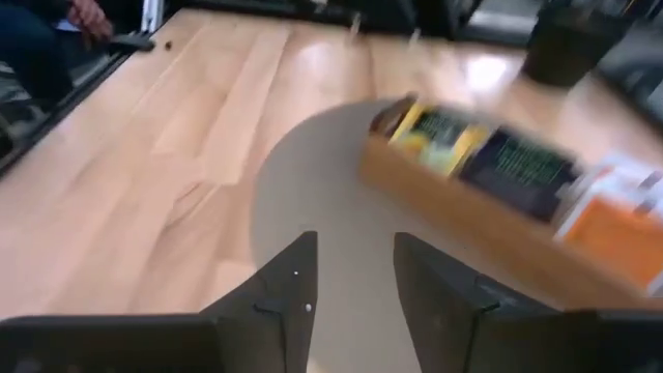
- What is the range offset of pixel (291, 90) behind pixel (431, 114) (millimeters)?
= 116
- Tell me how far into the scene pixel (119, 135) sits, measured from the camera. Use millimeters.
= 336
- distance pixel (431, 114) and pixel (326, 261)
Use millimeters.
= 168
